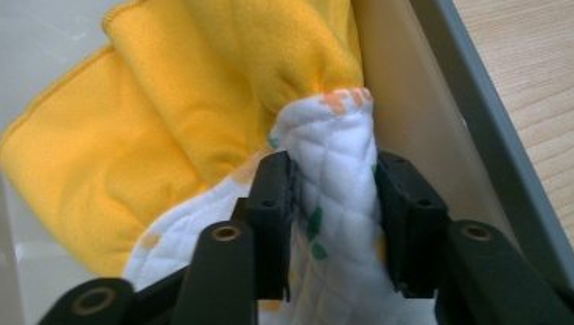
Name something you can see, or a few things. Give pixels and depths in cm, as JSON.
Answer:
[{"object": "yellow cloth", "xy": [176, 106], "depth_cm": 12.7}, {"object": "white quilted cloth", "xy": [338, 167], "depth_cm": 8.3}]

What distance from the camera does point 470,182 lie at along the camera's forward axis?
99 mm

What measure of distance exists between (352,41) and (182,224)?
95mm

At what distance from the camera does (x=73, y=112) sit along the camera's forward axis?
0.452 feet

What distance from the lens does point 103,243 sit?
131 millimetres

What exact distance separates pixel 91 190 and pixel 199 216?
0.044 metres

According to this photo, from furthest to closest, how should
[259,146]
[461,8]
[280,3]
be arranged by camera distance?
[461,8] → [259,146] → [280,3]

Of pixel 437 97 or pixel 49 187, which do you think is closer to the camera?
pixel 437 97

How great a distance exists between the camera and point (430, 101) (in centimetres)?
10.6

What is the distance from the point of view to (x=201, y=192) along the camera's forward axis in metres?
0.130

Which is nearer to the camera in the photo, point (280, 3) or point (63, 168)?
point (280, 3)

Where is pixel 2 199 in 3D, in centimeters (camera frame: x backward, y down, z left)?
(-16.3, 1.8, 13.4)

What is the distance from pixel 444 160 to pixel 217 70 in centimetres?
8.4

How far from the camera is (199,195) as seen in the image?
0.422 ft

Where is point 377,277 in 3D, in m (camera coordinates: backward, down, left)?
(-0.083, 0.028, -0.022)

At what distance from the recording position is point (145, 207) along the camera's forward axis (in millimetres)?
129

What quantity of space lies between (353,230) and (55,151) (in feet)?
0.405

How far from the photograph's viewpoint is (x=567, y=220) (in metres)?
0.169
